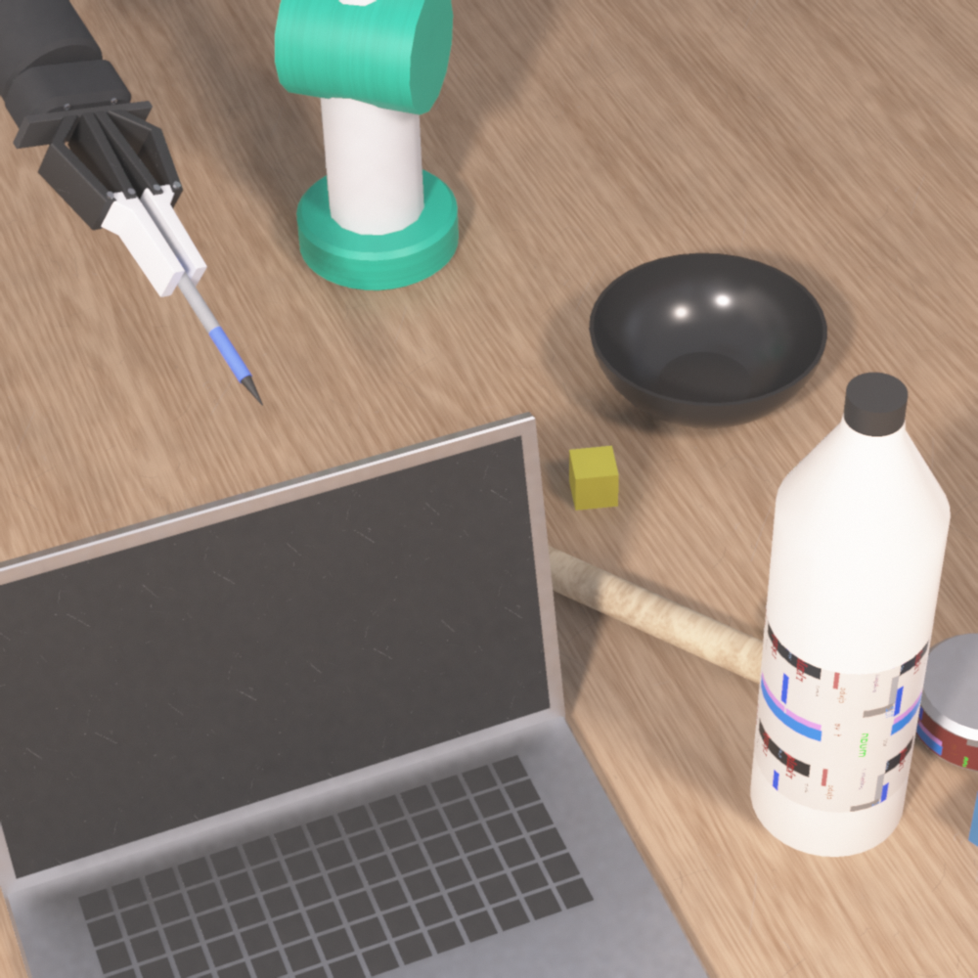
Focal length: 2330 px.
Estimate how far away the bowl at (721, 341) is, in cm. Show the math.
Actual size: about 15.8 cm
Edges: (590, 335), (825, 346)
Apparent size = sqrt((825 - 590)^2 + (346 - 335)^2) = 235 px
Depth = focal length * actual size / apparent size = 2330 * 15.8 / 235 = 156.7 cm
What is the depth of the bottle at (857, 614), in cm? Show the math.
Actual size: about 8.6 cm
Edges: (767, 600), (932, 627)
Apparent size = sqrt((932 - 767)^2 + (627 - 600)^2) = 167 px
Depth = focal length * actual size / apparent size = 2330 * 8.6 / 167 = 120.0 cm
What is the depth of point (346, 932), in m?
1.272
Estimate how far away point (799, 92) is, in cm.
185.9
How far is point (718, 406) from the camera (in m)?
1.513
